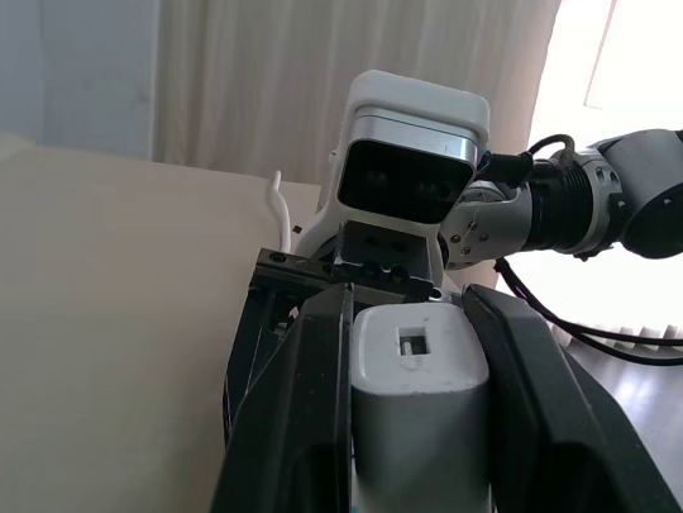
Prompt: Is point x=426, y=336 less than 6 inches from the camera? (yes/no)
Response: yes

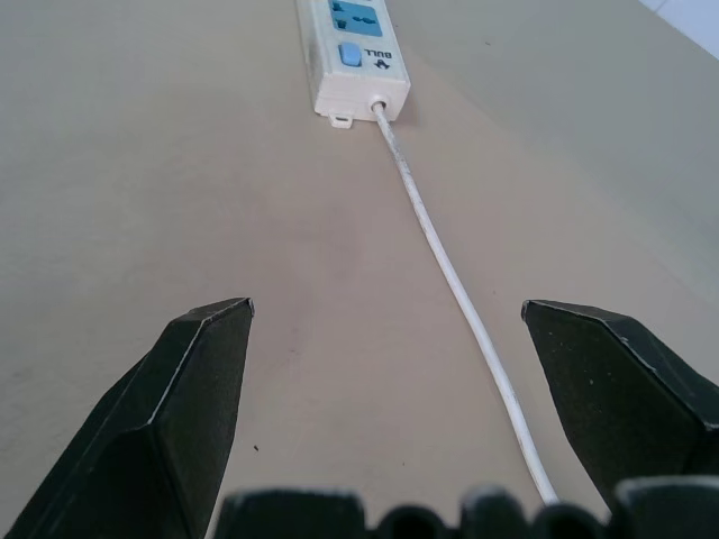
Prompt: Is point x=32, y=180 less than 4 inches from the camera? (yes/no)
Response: no

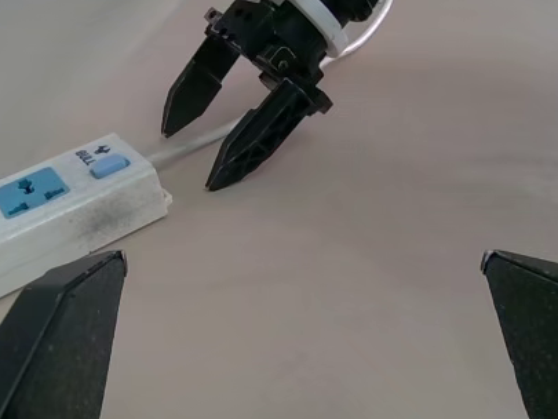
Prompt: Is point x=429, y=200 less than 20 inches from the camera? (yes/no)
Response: yes

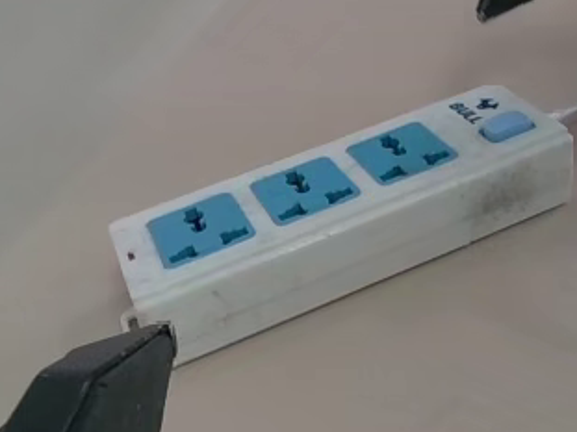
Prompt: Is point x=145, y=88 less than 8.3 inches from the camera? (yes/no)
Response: no

